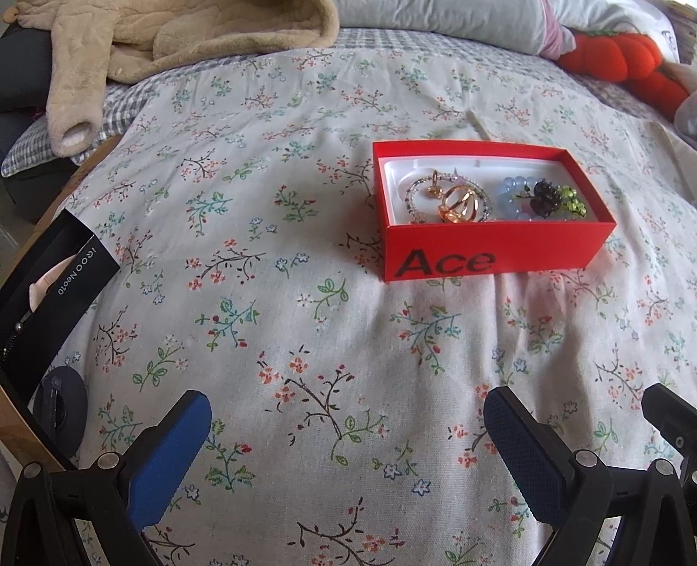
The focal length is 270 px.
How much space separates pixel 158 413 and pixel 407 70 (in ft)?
1.68

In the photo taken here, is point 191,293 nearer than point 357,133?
Yes

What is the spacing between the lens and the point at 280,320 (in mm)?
207

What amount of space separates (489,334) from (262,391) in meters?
0.15

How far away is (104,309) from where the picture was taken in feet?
0.71

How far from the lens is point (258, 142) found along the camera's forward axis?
325 millimetres

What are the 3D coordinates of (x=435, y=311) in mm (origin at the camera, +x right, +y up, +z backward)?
(58, -13, -212)

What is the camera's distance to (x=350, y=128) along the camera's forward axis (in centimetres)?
34.9

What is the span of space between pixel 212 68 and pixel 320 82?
0.23 metres

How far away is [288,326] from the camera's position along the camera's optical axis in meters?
0.20

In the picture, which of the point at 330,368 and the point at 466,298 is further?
the point at 466,298

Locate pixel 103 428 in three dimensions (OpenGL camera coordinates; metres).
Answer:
(-0.173, -0.095, -0.161)

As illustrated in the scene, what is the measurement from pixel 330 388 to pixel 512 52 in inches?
33.60

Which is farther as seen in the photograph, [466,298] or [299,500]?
[466,298]

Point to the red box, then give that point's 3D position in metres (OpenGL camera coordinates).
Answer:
(501, 252), at (0.106, 0.028, -0.205)

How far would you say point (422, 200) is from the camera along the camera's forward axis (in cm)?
22.4

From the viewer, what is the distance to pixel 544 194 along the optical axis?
19.3 centimetres

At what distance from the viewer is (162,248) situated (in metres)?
0.24
